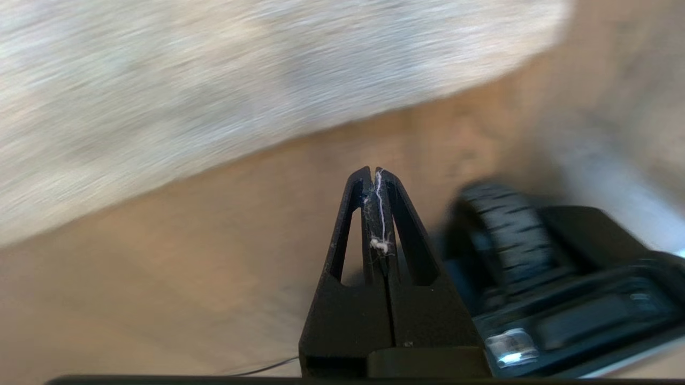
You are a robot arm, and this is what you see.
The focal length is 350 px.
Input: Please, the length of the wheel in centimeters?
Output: 13cm
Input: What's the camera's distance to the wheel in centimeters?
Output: 38cm
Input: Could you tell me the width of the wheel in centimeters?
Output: 9cm
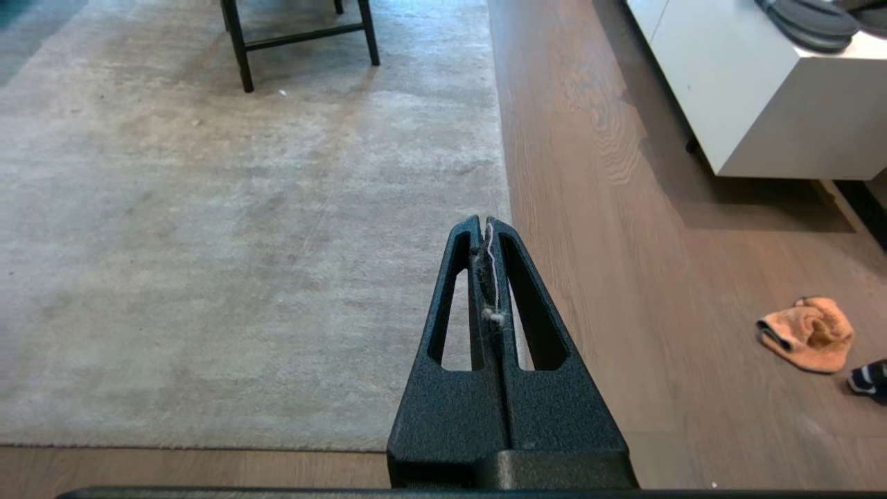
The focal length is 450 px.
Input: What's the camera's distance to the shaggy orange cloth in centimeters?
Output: 89cm
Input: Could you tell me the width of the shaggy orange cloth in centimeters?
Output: 14cm
